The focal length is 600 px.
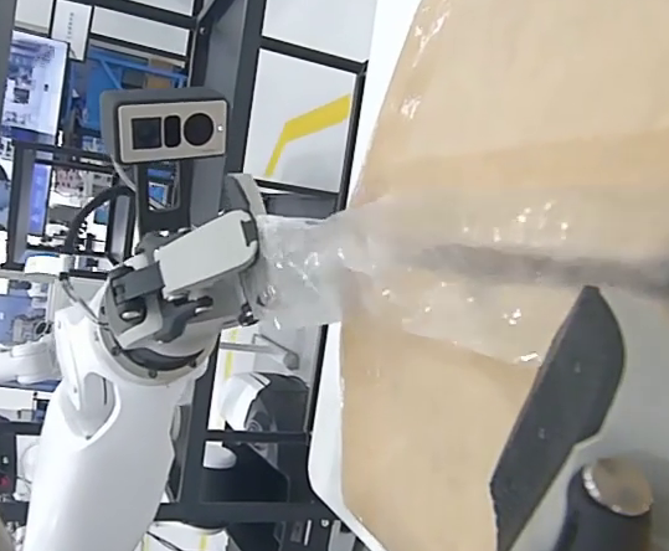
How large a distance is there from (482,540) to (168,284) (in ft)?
0.561

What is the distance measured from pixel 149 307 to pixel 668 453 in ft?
0.795

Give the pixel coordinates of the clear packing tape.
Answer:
[375, 256]

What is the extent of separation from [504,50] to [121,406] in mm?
310

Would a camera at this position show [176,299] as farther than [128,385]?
No

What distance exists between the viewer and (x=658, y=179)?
14.6 centimetres

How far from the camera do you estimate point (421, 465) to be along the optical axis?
22.7cm

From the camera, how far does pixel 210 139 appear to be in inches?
13.27

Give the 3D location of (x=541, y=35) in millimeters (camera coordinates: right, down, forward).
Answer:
(64, -74, 191)

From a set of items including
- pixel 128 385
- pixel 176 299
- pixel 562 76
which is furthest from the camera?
pixel 128 385

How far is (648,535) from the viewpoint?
2.90 inches

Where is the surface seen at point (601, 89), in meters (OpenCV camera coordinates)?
(0.072, -0.049, 0.167)

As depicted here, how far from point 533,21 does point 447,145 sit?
0.178 feet

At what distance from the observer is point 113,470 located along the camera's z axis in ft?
1.295

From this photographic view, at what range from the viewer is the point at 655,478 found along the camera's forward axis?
7.9cm

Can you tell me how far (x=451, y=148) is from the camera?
23.1 cm

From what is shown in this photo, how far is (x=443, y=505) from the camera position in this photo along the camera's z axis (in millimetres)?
213

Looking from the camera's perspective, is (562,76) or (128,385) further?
(128,385)
